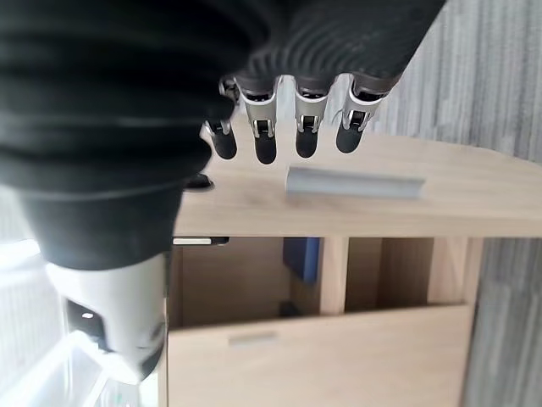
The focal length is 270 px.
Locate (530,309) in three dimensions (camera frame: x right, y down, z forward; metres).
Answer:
(0.659, 0.225, 0.628)

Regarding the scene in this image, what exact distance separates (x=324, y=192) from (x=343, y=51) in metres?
0.116

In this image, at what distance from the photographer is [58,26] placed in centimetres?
3.9

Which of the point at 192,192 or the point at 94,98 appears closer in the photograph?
the point at 94,98

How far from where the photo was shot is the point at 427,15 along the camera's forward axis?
2.67 inches

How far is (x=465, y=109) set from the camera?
80.4 centimetres

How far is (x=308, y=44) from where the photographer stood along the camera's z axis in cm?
6.9

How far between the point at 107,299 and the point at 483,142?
0.990m

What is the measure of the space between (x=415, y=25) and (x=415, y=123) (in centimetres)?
110.0

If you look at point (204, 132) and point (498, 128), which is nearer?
point (204, 132)

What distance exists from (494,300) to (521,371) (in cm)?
17.4

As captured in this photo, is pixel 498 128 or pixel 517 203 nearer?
pixel 517 203

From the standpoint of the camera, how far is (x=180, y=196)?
0.218ft

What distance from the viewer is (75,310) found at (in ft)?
0.215

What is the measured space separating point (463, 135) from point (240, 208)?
945 mm

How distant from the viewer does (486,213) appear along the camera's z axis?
7.87 inches

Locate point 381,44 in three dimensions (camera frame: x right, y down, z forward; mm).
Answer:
(35, -48, 76)

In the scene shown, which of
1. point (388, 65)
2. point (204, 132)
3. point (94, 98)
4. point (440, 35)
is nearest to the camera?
point (94, 98)

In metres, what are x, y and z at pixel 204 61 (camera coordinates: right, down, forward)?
(-0.010, -0.031, 0.053)

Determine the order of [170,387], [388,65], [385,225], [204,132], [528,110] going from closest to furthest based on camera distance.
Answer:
[388,65]
[385,225]
[204,132]
[170,387]
[528,110]

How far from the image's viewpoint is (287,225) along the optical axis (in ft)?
0.519

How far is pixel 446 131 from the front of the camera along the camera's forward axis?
2.829ft

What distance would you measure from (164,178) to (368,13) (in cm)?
6.0
